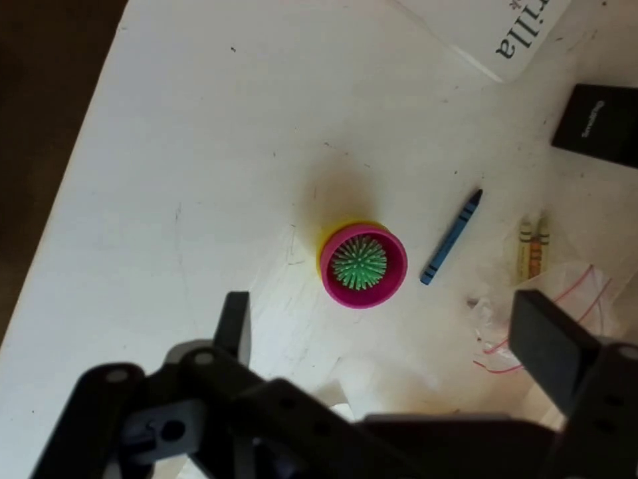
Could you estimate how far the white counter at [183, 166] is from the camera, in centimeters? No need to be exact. 34
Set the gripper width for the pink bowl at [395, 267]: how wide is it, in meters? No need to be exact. 0.06
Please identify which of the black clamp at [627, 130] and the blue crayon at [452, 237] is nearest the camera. black clamp
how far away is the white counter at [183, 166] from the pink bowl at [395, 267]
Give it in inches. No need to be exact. 6
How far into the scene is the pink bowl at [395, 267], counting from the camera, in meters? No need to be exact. 0.34
